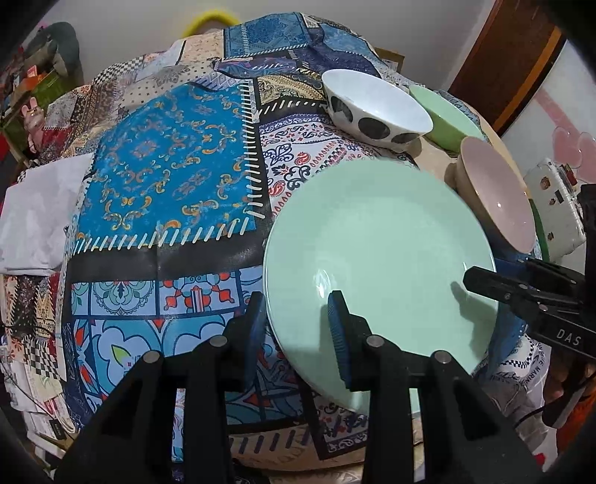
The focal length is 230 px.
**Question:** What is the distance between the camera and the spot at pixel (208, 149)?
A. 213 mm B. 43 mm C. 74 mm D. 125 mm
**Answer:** A.

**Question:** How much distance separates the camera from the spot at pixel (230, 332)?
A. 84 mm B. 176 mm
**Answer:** A.

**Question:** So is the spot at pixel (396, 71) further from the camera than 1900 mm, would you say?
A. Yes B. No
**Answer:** B.

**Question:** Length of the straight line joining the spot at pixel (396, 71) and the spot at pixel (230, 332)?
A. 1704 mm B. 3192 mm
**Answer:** A.

